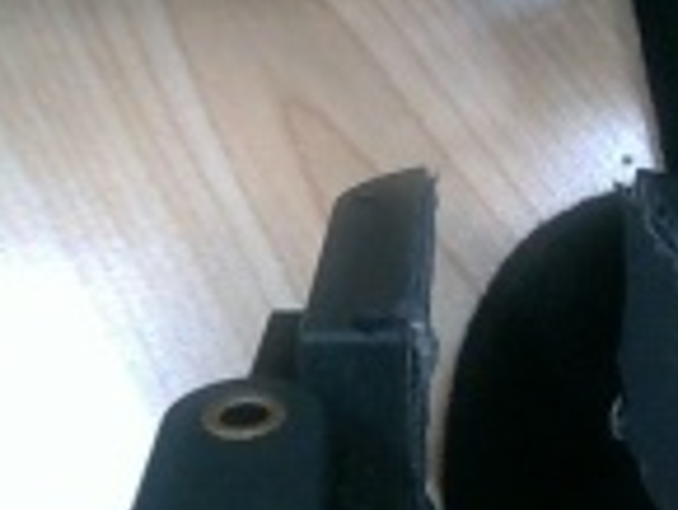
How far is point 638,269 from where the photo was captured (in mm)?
94

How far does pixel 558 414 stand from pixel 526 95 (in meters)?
0.050

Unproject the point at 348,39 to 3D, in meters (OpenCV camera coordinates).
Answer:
(0.002, -0.029, 0.138)

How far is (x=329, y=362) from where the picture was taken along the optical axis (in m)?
0.074

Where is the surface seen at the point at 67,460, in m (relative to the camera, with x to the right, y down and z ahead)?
(-0.031, 0.024, 0.123)

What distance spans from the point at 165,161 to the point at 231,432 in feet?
0.234

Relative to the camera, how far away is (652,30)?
0.436 feet

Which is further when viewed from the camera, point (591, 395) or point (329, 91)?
point (329, 91)

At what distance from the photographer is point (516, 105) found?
0.133m

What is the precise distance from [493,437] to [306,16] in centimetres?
6.8

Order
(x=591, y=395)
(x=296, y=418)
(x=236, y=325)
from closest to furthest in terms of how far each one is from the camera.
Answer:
(x=296, y=418), (x=591, y=395), (x=236, y=325)

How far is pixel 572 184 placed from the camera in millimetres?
128

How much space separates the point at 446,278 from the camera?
0.110 meters

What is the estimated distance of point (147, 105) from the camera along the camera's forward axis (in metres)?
0.138

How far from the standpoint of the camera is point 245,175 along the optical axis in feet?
0.436

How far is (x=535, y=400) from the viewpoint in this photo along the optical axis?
0.100 meters

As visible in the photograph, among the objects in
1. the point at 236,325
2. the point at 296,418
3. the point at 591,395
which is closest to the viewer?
the point at 296,418

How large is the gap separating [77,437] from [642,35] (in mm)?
89

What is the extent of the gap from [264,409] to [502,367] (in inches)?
1.44

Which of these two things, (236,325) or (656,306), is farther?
(236,325)

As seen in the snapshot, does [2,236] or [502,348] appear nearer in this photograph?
[502,348]

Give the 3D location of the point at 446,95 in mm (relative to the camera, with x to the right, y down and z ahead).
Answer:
(15, -21, 134)
